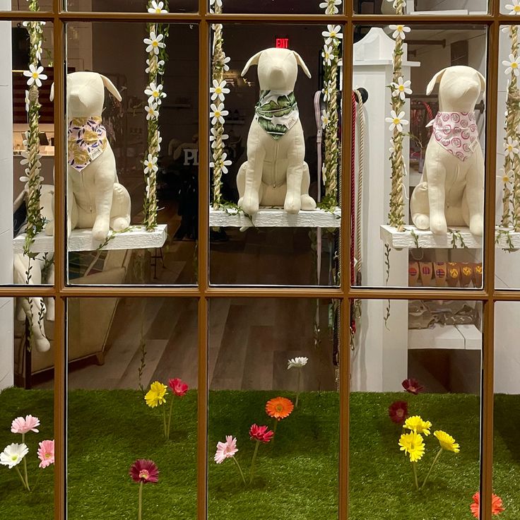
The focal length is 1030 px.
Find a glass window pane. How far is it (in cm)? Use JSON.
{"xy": [419, 156], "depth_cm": 305.5}
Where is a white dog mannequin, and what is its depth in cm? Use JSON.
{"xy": [453, 157], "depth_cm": 304.9}
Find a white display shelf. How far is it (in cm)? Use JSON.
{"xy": [93, 245], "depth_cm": 304.0}
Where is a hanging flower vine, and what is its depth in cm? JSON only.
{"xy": [331, 106], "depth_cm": 301.9}
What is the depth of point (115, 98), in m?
3.002
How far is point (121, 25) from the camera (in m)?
2.991
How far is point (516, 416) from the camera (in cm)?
304.9
